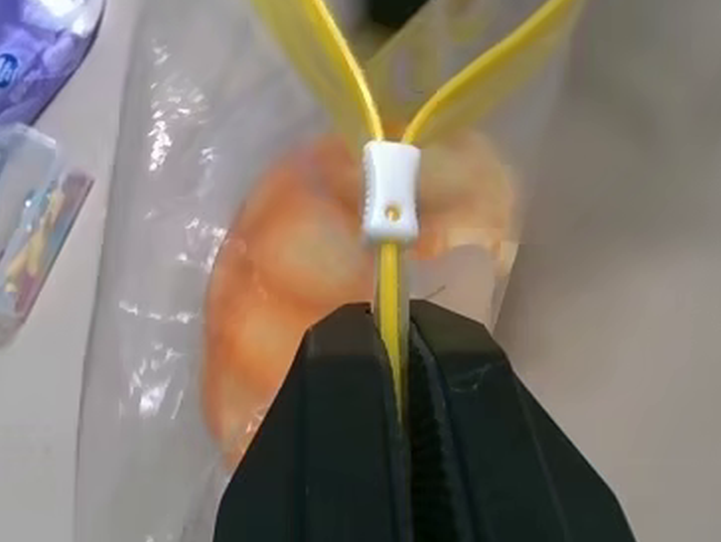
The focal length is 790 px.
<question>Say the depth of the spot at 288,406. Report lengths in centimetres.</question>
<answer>7.7 cm</answer>
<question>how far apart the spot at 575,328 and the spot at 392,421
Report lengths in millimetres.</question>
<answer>86 mm</answer>
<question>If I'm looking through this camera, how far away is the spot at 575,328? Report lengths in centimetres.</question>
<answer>14.9 cm</answer>
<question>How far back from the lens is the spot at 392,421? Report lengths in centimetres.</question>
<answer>7.1 cm</answer>
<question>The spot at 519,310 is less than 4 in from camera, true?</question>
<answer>nope</answer>
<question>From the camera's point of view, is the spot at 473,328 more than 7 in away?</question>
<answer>nope</answer>
